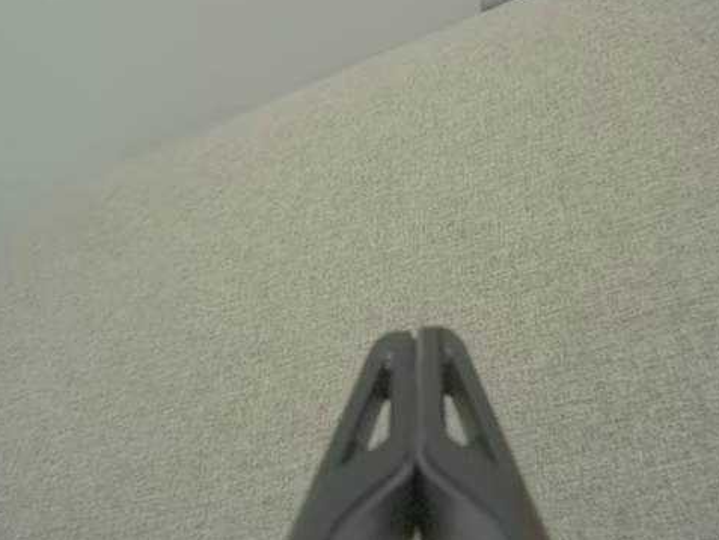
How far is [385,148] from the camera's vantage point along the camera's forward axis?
0.384 m

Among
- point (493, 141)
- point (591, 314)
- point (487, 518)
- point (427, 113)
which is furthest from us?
point (427, 113)

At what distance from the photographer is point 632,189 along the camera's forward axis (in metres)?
0.277

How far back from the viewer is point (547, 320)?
0.255m

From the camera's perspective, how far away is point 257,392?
0.982 feet

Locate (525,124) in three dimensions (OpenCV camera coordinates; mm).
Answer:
(76, -66, 339)

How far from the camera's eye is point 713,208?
9.95 inches

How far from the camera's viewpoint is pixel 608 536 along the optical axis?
20.0 cm

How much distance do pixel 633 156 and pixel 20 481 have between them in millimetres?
302

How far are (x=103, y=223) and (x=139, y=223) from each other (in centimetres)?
4.3

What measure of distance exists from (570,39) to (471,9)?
1.626ft

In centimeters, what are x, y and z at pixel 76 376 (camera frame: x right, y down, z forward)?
(-14.1, 5.3, 37.4)

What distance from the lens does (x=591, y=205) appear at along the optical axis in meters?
0.281

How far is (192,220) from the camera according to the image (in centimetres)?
43.2

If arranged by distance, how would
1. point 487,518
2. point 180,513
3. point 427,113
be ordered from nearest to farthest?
1. point 487,518
2. point 180,513
3. point 427,113

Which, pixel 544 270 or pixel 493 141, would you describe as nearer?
pixel 544 270

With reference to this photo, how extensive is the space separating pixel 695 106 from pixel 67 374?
0.318 meters

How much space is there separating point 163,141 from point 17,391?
659 mm

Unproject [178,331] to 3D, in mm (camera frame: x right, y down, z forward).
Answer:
(-86, 29, 357)

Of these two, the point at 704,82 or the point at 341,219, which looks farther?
the point at 341,219

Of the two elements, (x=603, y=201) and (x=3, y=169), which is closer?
(x=603, y=201)

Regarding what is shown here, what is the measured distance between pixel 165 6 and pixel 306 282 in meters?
0.660

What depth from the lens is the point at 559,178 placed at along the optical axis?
0.987ft
